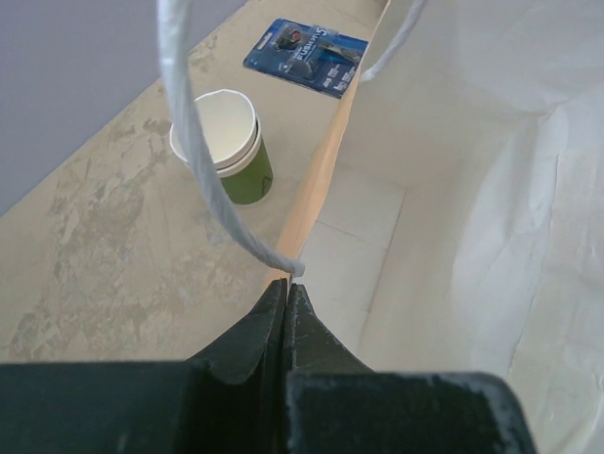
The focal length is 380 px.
[request] Tell me how far into the scene pixel (10, 348) sits, measured from the camera. Give it in centimetres.
[reply] 46.6 cm
[request] how far away is pixel (402, 267) from the camera in this shot
Give it in centimetres.
[reply] 24.6 cm
[request] Need to know the nearer one: pixel (189, 224) or pixel (339, 22).
[reply] pixel (189, 224)
[request] What is the distance between the camera and pixel (13, 147), in centimetres?
[reply] 50.9 cm
[request] What's the camera depth reading for pixel (339, 21), in centimetres?
[reply] 57.1 cm
[request] Estimate how far pixel (189, 224) lies from pixel (402, 267) in the physical scene. Give it in centimetres.
[reply] 31.8 cm
[request] Pixel (53, 9) — depth, in centimetres?
[reply] 45.2 cm
